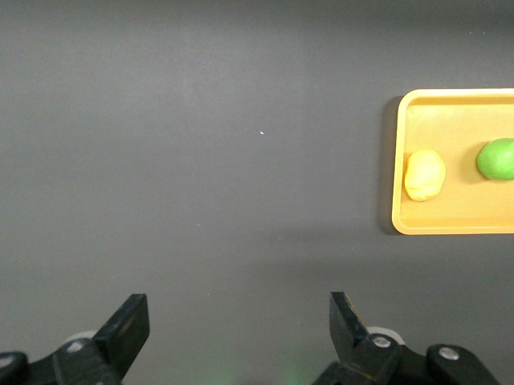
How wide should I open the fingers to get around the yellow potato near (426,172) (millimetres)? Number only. 64
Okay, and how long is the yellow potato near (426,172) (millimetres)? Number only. 93
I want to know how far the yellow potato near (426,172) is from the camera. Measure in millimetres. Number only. 539
